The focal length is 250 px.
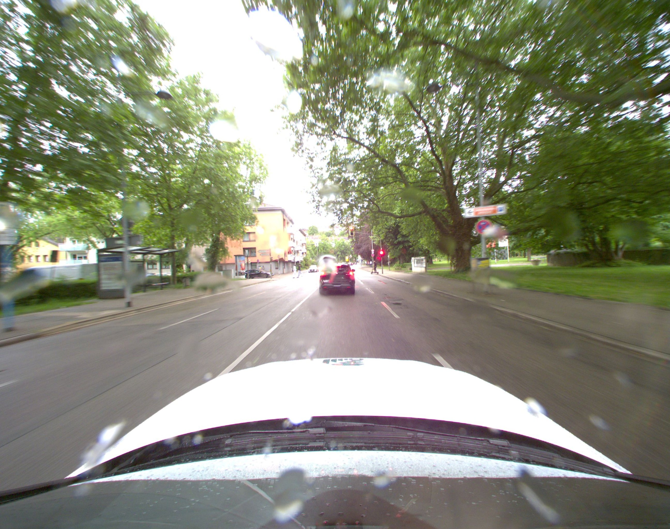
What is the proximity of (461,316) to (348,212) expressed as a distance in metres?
22.7

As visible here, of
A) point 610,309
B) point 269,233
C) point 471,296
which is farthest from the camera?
point 269,233

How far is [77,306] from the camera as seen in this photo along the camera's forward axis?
10.9 m

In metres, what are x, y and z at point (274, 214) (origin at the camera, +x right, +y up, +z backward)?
(-11.79, 8.61, -45.38)

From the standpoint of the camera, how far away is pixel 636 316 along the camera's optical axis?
18.9 ft

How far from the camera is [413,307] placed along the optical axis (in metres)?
8.67

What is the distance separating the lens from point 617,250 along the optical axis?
22023 millimetres

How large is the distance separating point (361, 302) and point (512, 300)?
17.3ft

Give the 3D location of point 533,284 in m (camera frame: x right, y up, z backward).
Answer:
(8.61, -0.95, -11.13)

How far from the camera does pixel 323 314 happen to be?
7.52 meters

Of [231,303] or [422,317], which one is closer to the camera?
[422,317]

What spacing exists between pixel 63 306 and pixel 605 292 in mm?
20311

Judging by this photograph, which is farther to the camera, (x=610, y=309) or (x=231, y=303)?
(x=231, y=303)

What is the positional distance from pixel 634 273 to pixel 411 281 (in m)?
12.1

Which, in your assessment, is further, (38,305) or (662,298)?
(38,305)

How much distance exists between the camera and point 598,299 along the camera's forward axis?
7680mm

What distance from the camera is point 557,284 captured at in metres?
10.9

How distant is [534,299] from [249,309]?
32.6 ft

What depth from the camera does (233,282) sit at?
23.7 meters

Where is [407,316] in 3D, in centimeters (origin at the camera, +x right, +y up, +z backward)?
(195, -153, -726)

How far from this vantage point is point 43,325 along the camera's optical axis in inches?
290

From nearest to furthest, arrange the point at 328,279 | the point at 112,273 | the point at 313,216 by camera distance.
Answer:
the point at 328,279, the point at 112,273, the point at 313,216

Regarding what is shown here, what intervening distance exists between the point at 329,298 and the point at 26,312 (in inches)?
443
